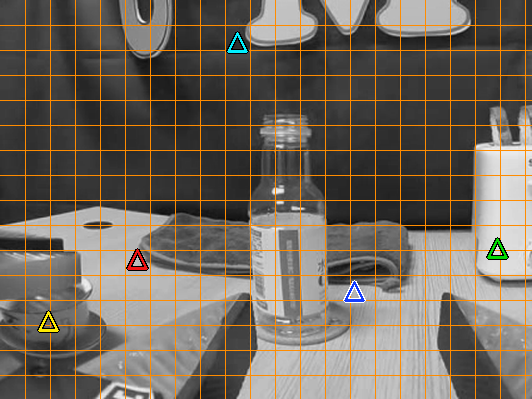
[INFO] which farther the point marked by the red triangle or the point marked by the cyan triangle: the point marked by the cyan triangle
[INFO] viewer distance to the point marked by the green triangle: 34.7 cm
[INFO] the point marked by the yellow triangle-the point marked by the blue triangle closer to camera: the point marked by the yellow triangle
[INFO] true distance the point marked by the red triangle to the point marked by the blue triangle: 28.2 cm
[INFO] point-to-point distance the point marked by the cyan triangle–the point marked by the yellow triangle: 55.4 cm
